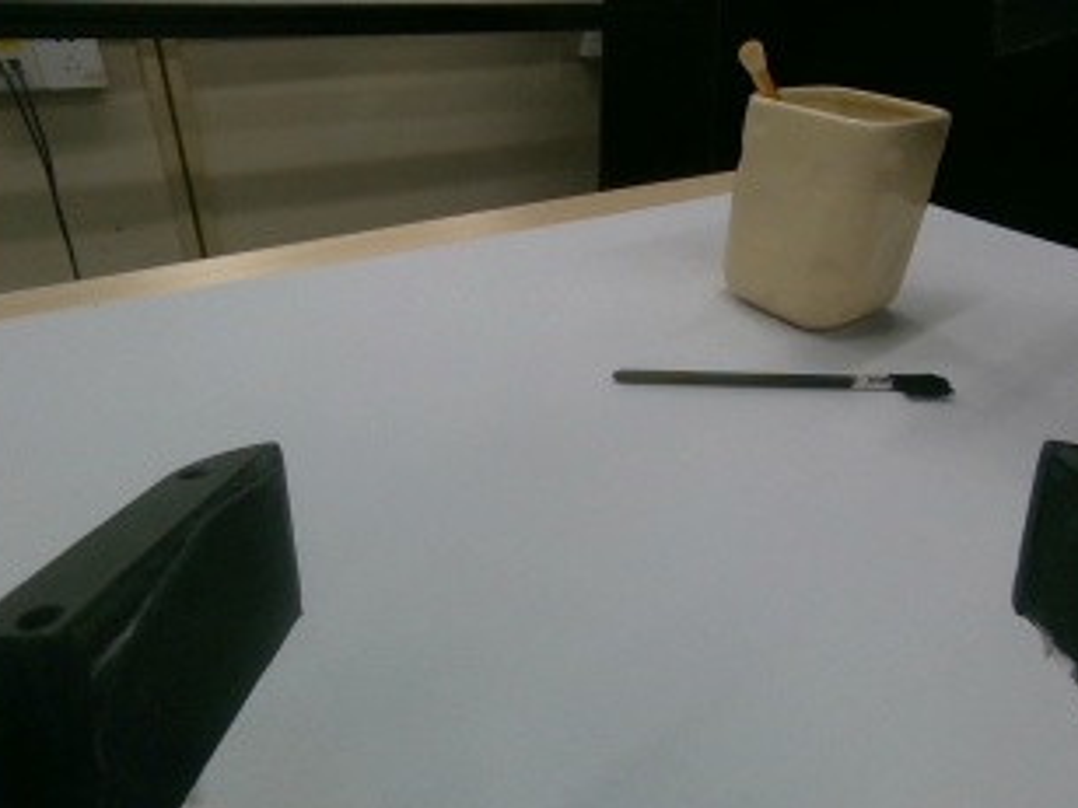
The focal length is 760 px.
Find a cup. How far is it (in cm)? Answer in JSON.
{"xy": [841, 148], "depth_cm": 35.2}
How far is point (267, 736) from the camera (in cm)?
18.8
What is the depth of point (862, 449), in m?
0.315
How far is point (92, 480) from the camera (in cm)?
26.7
